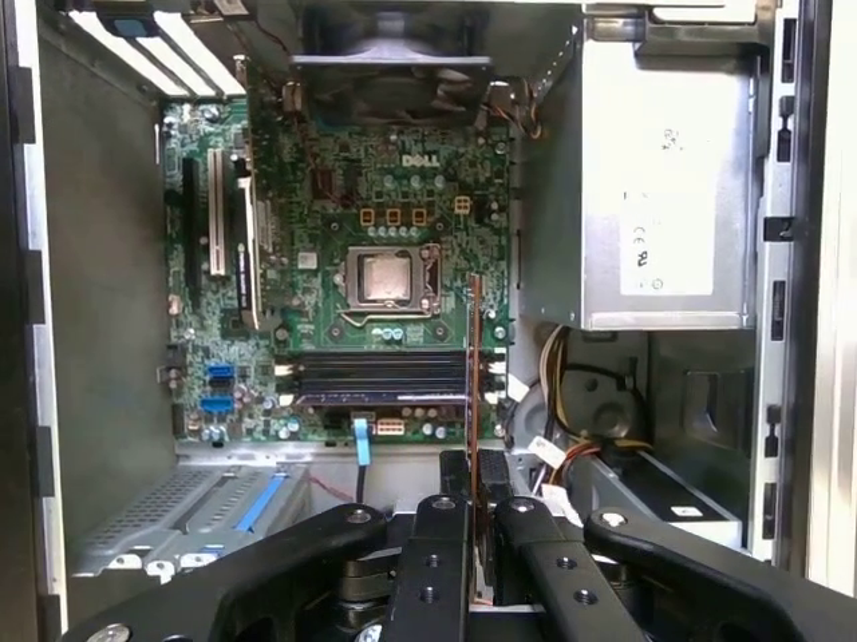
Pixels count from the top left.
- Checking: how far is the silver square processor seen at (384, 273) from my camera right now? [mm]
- roughly 377 millimetres
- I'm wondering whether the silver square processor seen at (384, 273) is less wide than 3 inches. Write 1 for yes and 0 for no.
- 1
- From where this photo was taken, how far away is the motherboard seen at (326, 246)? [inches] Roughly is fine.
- roughly 15 inches
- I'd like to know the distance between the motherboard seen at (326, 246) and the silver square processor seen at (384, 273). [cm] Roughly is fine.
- roughly 5 centimetres
